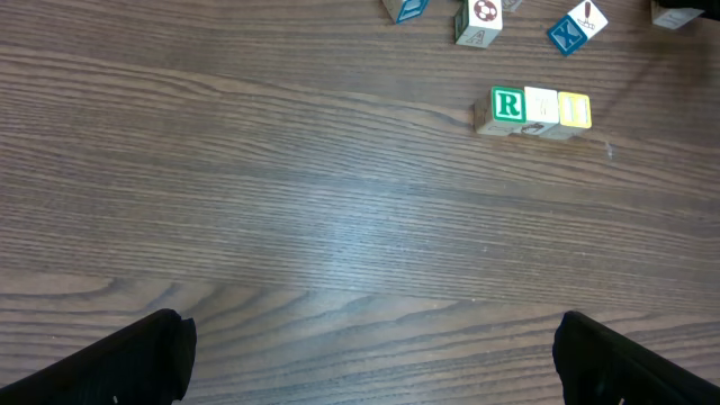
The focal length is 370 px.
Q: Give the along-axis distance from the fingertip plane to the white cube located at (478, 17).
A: Approximately 27.3 cm
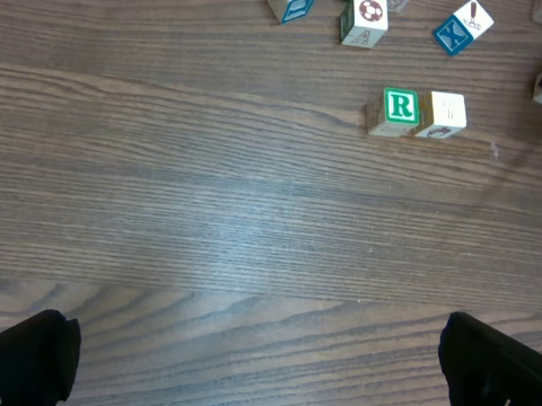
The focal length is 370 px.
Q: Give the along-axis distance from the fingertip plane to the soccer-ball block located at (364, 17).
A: Approximately 27.3 cm
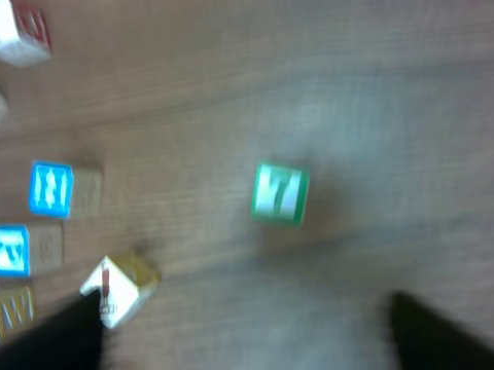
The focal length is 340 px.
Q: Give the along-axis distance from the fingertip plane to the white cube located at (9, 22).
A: Approximately 17.0 cm
